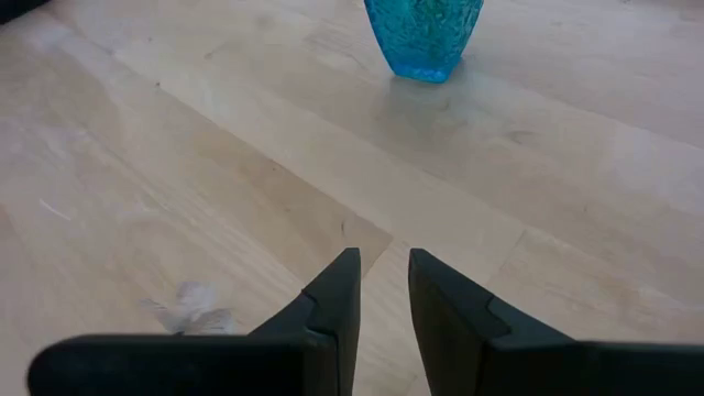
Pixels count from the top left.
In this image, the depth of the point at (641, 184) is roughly 186 millimeters.
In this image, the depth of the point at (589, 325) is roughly 154 millimeters.
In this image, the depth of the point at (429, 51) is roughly 228 millimeters.
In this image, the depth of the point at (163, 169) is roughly 247 millimeters.
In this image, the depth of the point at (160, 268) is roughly 202 millimeters.
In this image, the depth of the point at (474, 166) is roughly 209 millimeters.
